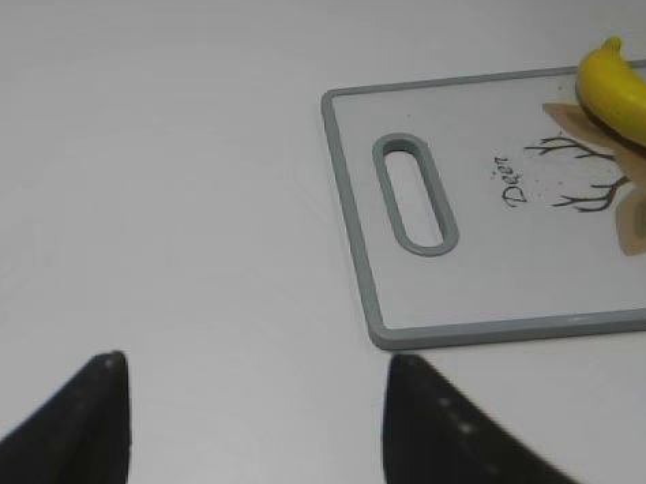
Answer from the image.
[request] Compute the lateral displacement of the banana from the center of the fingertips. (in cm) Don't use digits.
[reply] twenty-five centimetres right
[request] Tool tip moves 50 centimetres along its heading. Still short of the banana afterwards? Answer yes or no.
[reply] no
